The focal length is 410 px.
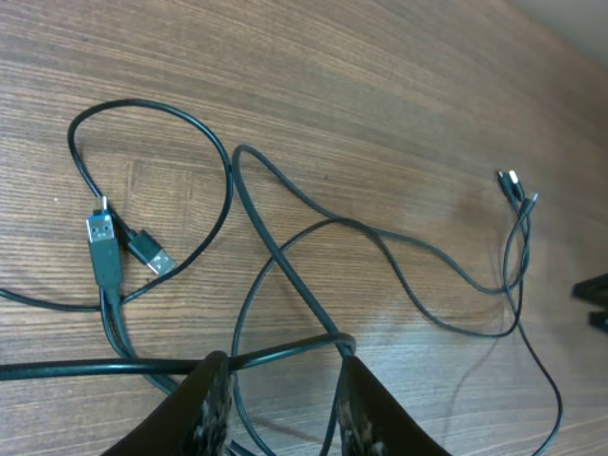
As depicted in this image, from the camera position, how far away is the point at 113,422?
22.1 cm

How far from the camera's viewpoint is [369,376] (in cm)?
8.0

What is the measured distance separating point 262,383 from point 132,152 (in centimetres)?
17.0

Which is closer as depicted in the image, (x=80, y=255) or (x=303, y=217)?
(x=80, y=255)

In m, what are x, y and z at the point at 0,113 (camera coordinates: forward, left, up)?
(0.206, 0.158, 0.060)

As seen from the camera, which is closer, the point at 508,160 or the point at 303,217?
the point at 303,217

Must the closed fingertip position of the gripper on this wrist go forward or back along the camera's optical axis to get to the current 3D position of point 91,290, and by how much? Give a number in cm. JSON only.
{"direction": "forward", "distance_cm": 12.7}

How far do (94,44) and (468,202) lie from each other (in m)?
0.353

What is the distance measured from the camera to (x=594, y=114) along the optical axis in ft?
2.033

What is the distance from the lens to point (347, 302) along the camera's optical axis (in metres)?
0.322

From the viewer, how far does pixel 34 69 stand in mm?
217

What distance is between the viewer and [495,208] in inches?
17.70

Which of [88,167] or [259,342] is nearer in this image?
[88,167]

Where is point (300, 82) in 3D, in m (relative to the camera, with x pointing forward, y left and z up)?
(0.318, 0.003, 0.112)

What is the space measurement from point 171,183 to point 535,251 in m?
0.425

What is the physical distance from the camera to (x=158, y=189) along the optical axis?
24.9 centimetres

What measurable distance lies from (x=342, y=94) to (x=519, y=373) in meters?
0.347

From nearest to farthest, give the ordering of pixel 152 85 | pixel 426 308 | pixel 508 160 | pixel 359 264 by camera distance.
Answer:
pixel 152 85 → pixel 359 264 → pixel 426 308 → pixel 508 160

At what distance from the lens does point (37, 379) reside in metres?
0.204

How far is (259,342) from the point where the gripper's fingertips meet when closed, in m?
0.188

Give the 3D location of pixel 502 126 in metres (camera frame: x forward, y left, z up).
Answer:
(0.473, -0.225, 0.116)

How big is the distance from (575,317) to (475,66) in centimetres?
33.5

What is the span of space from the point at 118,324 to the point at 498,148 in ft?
1.394

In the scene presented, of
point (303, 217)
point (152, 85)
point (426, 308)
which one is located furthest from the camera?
point (426, 308)

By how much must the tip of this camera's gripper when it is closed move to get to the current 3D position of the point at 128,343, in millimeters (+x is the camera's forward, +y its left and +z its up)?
(134, 96, -32)

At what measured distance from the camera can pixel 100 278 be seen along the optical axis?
8.51 inches

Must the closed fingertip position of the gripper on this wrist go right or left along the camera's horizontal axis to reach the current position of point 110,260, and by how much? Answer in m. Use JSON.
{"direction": "left", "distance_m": 0.099}
